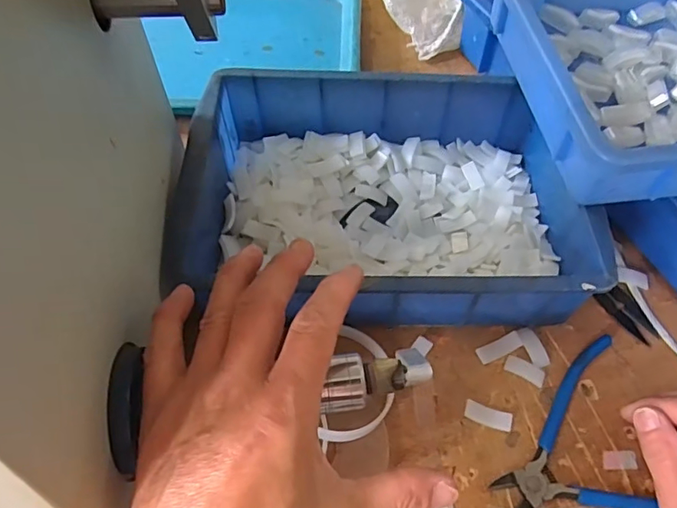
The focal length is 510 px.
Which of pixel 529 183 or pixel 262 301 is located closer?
pixel 262 301

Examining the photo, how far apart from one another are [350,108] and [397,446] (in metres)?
0.279

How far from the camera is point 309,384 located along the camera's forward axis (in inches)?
8.25

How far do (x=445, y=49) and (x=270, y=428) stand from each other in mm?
507

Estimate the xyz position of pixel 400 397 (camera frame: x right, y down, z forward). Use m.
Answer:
(0.045, 0.103, 0.368)

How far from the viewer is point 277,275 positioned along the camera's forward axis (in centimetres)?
24.3

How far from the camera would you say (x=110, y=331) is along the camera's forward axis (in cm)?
24.2

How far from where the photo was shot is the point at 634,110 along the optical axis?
0.384 metres

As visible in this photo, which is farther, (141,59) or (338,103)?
(338,103)

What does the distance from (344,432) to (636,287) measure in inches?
10.51

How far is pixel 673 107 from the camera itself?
1.271ft

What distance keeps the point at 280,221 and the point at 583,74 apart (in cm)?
27.4

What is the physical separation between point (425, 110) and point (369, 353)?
21.9cm

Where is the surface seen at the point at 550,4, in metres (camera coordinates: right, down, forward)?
(0.193, -0.227, 0.458)

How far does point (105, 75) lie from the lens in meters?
0.263

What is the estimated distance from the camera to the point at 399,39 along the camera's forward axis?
576 millimetres

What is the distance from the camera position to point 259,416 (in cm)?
19.8

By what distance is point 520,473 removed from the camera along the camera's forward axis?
33.1 centimetres

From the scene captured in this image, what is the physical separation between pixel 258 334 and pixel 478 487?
20.8cm

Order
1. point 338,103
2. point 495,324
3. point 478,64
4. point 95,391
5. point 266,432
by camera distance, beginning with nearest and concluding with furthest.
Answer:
point 266,432, point 95,391, point 495,324, point 338,103, point 478,64

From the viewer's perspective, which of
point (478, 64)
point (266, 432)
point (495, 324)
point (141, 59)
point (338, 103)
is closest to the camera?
point (266, 432)

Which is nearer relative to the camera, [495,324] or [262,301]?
[262,301]

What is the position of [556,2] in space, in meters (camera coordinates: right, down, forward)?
(0.198, -0.229, 0.458)
